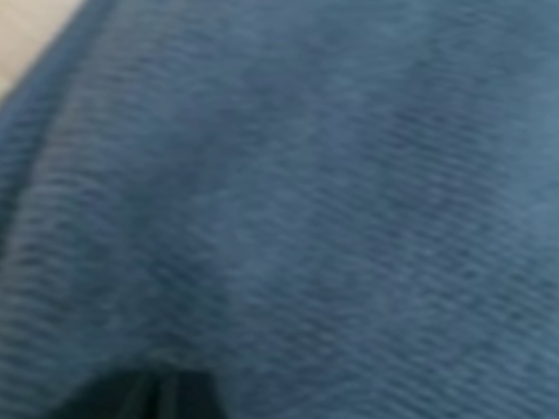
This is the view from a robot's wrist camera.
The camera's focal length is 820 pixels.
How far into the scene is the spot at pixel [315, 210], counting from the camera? Looking through the camera, the spot at pixel [315, 210] is about 5.6 in away.
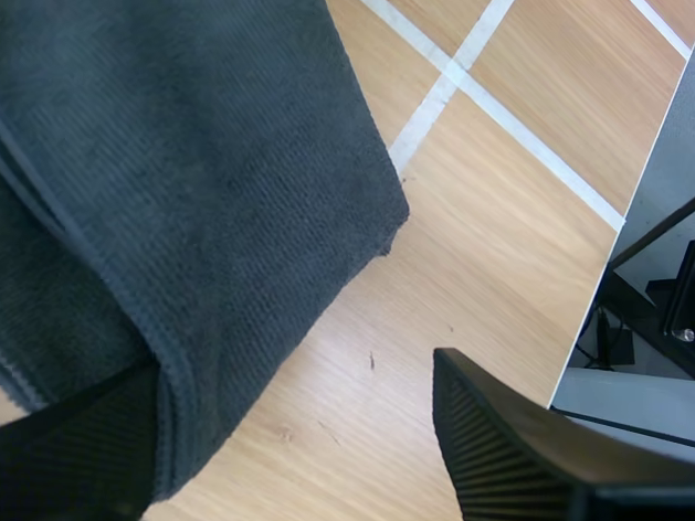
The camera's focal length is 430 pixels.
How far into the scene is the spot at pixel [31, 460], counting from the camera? Looking through the camera, the spot at pixel [31, 460] is about 2.6 in away.
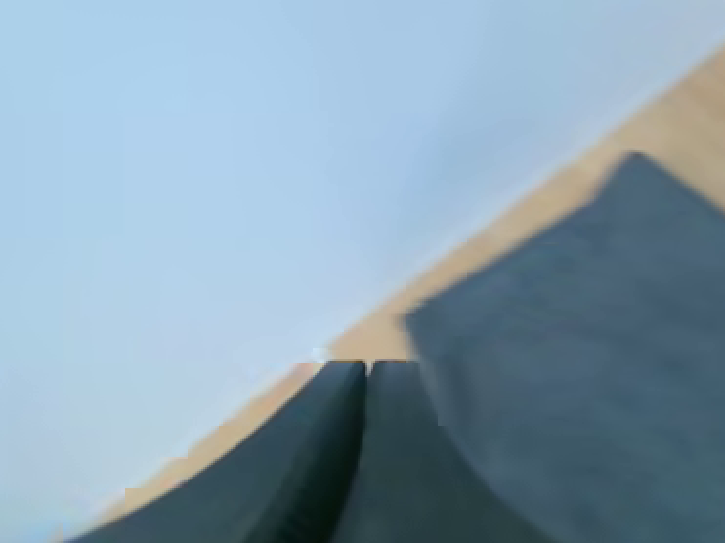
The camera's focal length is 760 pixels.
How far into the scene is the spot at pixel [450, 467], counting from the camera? Looking through the camera, the spot at pixel [450, 467] is about 3.5 in away.
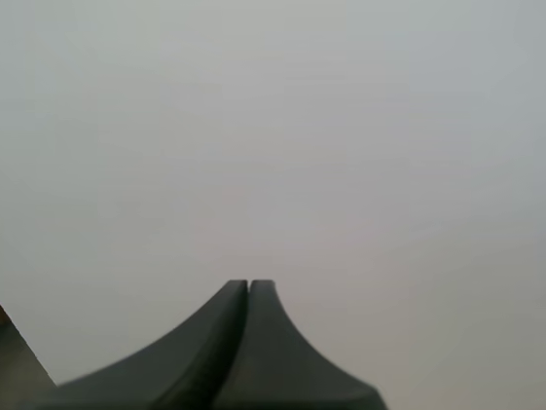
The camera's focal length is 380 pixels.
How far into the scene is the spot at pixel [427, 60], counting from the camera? Looking through the camera, the spot at pixel [427, 60] is about 10.4 in away.
